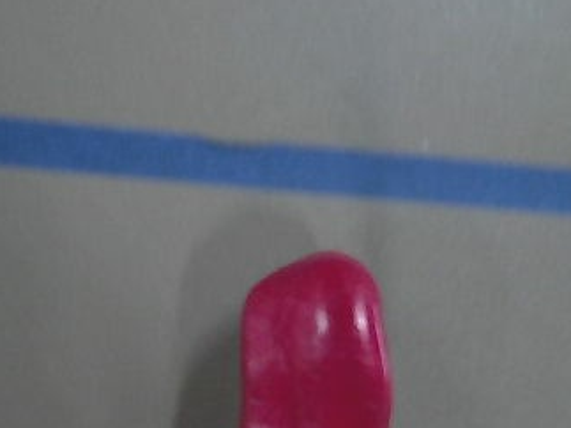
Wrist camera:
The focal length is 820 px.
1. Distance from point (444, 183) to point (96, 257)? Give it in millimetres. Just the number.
76
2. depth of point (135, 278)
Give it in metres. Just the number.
0.168
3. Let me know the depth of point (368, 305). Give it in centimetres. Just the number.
15.0
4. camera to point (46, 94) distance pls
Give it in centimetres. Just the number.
16.8
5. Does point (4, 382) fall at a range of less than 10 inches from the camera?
Yep.
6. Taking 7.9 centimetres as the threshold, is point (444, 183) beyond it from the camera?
Yep.
